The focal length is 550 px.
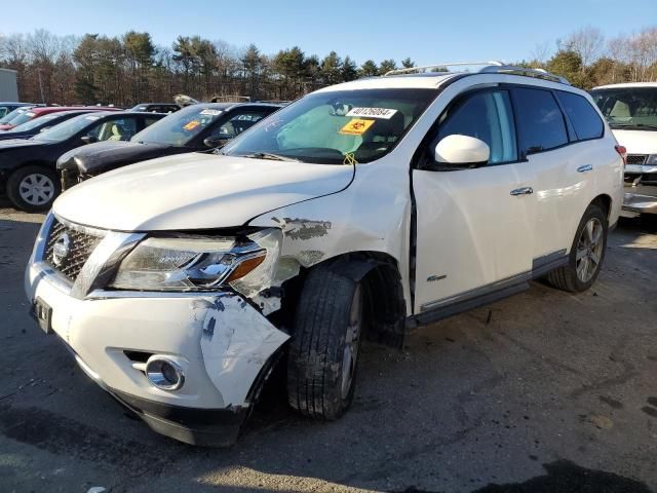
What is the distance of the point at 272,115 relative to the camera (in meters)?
4.15

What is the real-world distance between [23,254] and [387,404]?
4.70m

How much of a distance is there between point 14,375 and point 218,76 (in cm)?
5874

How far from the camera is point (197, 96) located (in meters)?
55.0

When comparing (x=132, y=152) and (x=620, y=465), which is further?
(x=132, y=152)

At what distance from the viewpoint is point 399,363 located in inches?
141

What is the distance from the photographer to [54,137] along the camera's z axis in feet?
29.2

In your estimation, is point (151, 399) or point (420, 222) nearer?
point (151, 399)

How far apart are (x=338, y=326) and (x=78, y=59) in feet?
198

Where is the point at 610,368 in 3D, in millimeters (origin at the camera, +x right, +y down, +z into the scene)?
(1866, 805, 3652)

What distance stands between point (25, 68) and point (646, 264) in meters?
62.5

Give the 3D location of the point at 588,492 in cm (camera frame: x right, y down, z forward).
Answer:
(113, 107, 240)

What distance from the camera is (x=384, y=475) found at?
8.09 feet

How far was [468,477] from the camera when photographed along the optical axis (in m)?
2.47

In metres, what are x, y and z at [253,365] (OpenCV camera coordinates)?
(-0.32, 0.50, 2.31)

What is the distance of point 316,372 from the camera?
256cm

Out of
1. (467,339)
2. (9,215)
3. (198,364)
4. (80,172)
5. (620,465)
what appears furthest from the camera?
(9,215)

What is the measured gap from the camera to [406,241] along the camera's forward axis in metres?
2.96

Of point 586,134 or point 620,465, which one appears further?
point 586,134

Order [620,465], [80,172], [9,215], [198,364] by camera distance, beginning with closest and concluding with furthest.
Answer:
[198,364]
[620,465]
[80,172]
[9,215]

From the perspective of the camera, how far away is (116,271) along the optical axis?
2.29 metres

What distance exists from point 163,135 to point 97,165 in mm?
1693

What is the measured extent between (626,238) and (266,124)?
576cm
